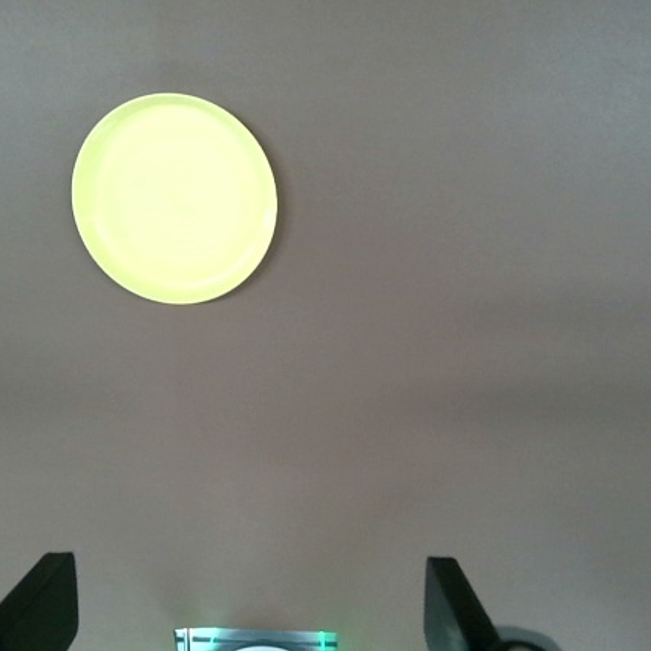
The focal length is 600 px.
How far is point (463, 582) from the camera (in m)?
0.133
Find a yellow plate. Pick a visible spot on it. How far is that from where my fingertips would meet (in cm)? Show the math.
Where the fingertips would meet: at (257, 572), depth ≈ 16.4 cm
Yellow plate: at (175, 204), depth ≈ 54.9 cm
Forward = object depth − fingertip depth = 54.9 − 16.4 = 38.5 cm
Right of the fingertips ≈ -10.2 cm
Down from the fingertips ≈ -20.1 cm
Total distance = √(forward² + right² + down²) = √(38.5² + (-10.2)² + (-20.1)²) = 44.6 cm
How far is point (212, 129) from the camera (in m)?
0.525
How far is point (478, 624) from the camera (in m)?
0.116
